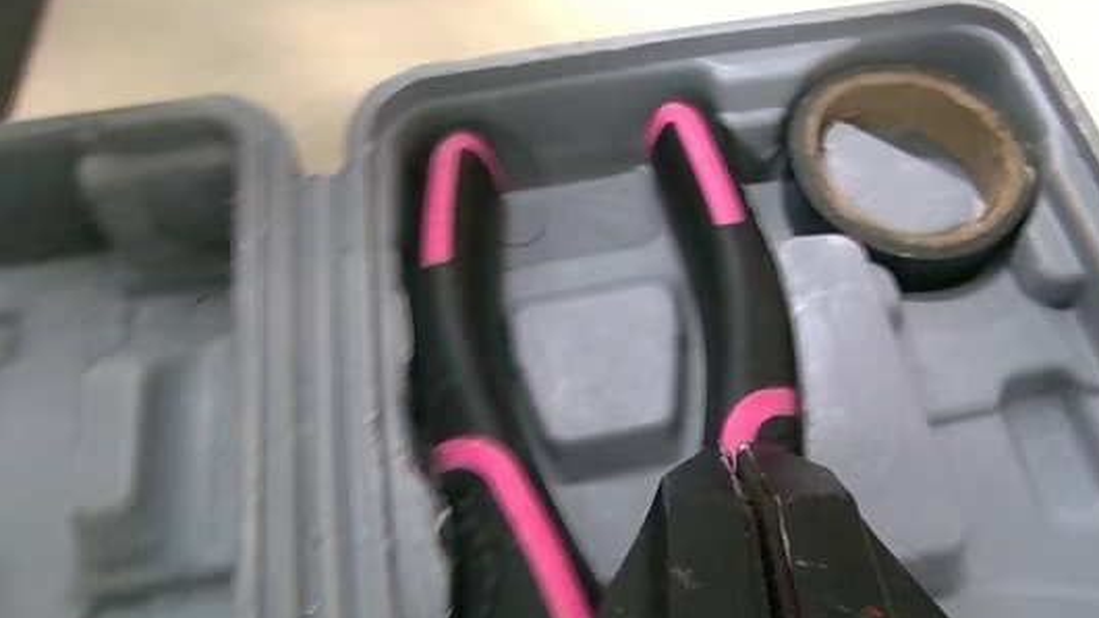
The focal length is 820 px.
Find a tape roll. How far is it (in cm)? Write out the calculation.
Pixel: (911, 169)
Edges: (815, 83), (1003, 243)
Apparent size = √((1003 − 815)² + (243 − 83)²) = 247 px
True size ≈ 4.1 cm
Distance = focal length × true size ÷ apparent size = 820 × 4.1 ÷ 247 = 13.6 cm
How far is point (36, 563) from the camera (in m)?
0.109
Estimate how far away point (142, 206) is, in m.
0.126
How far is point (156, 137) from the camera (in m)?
0.121
